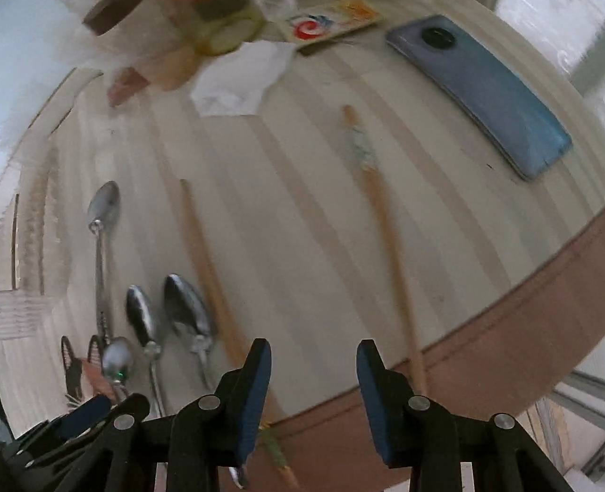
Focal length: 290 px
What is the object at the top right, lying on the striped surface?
It is a blue-grey smartphone lying face down.
In this image, which is closer: the point at 422,429 or the point at 380,308?
The point at 422,429
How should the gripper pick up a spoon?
Grip it gently across the middle of its handle and lift it straight up.
How far away does the phone at pixel 485,89 sit from the point where this was shot in m?
Approximately 0.157 metres
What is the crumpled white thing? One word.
Tissue
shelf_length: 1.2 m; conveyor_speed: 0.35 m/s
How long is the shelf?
The shelf is 1.2 m long.
